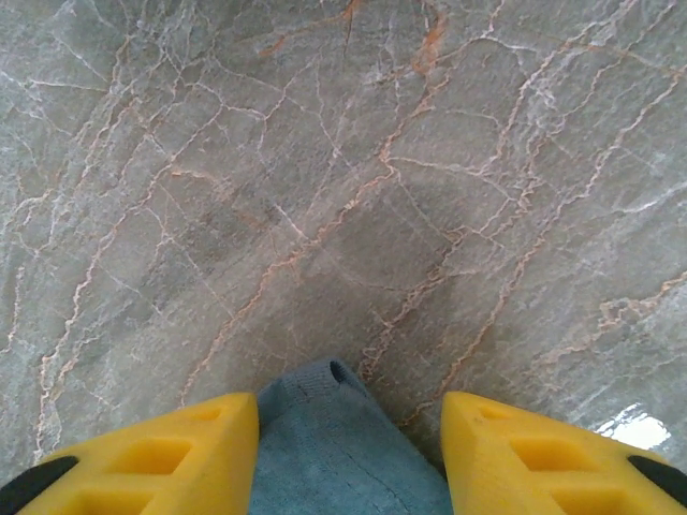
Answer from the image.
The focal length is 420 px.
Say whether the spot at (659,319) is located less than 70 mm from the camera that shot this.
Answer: no
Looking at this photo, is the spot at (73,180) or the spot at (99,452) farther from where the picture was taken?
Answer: the spot at (73,180)
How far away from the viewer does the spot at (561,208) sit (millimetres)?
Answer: 89 mm
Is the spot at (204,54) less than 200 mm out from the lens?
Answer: yes
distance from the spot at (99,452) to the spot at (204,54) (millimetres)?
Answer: 84 mm
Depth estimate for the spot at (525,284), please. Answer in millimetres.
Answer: 91 mm
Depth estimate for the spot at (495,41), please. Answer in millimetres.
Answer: 89 mm
